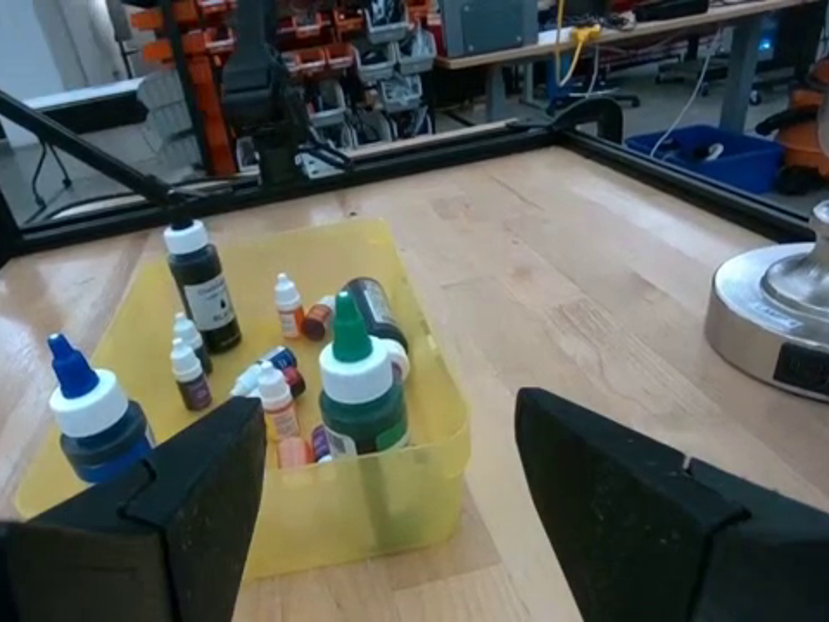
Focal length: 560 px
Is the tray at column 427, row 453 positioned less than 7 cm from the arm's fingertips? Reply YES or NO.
NO
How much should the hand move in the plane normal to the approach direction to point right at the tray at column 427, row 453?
right by 2.1 cm / down by 6.2 cm
